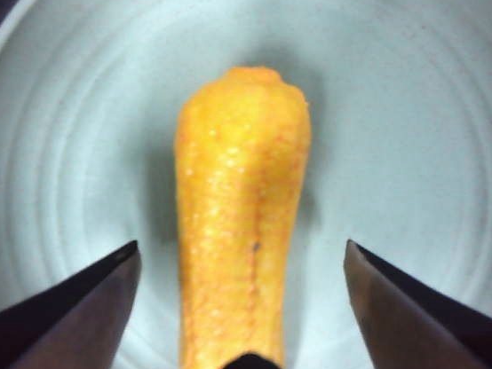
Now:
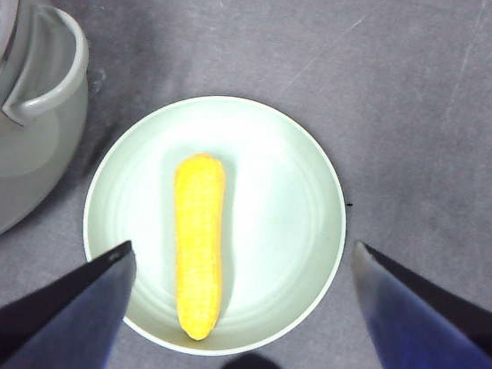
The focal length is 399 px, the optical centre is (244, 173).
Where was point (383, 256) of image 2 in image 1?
on the gripper
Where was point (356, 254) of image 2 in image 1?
on the gripper
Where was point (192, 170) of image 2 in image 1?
[232, 123]
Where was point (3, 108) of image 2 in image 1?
out of view
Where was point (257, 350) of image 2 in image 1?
out of view
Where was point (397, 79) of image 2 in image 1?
out of view
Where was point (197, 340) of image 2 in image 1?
out of view
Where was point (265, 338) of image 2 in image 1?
out of view
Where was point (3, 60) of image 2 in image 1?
out of view
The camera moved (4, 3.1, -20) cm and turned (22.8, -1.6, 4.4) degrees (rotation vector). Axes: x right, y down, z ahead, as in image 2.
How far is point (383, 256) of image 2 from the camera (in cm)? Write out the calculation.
In image 1: it moves with the camera, so can't triangulate
Estimated depth ≈ 11.9 cm
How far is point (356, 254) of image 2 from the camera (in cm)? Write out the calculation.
In image 1: it moves with the camera, so can't triangulate
Estimated depth ≈ 13.0 cm
